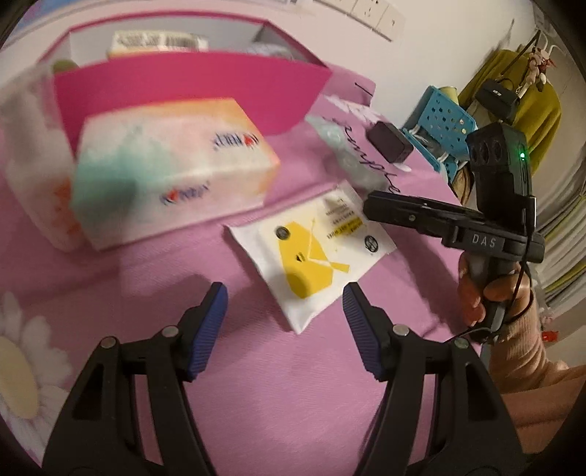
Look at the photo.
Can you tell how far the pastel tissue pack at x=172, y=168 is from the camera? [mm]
102 mm, roughly.
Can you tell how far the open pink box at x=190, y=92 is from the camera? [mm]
136 mm, roughly.
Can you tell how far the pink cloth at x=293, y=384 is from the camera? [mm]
114 mm, roughly.
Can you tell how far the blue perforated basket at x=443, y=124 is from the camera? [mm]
577 mm, roughly.
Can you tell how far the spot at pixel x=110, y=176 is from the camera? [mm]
84 mm, roughly.
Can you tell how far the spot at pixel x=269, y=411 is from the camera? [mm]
100 mm, roughly.
